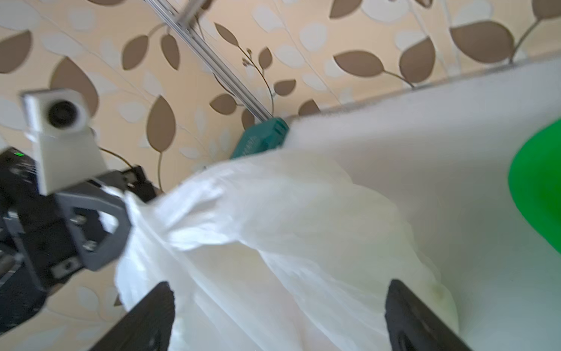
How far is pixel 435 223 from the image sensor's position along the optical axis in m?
0.36

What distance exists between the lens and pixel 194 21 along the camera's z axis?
2.215 ft

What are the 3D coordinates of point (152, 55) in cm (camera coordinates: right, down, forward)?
(-37.4, -32.7, 70.4)

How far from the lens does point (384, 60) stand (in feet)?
1.66

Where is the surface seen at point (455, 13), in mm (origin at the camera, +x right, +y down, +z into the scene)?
(284, -246, 396)

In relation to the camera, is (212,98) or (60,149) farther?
(212,98)

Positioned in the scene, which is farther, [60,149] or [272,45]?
[272,45]

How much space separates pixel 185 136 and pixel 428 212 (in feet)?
2.17

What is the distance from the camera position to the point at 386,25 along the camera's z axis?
451 millimetres

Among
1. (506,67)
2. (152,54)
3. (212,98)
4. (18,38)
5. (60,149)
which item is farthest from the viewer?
(212,98)

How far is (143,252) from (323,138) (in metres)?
0.54

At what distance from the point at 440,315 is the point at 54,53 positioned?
2.812 feet

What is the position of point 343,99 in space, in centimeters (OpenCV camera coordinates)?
(16.0, -18.3, 63.7)

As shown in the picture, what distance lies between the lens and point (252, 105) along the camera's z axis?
0.85m

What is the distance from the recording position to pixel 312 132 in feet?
2.29

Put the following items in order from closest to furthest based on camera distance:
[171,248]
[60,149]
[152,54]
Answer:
[171,248] → [60,149] → [152,54]

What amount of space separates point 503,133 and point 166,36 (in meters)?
0.83

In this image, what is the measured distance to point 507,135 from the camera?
1.155 feet

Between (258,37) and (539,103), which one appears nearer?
(539,103)

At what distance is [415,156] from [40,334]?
86.6 centimetres

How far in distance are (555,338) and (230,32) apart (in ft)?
2.35

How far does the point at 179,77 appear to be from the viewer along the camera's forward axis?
75.3 cm

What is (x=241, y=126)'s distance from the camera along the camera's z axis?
2.927 feet
